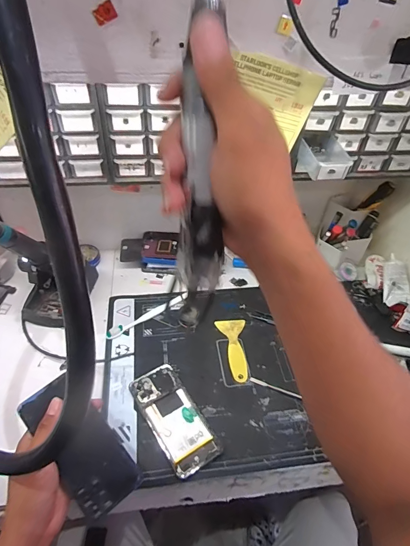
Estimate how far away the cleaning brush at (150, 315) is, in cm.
65.2
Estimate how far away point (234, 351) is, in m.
0.61
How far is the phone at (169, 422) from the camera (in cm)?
51.9
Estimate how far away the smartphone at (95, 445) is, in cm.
40.9
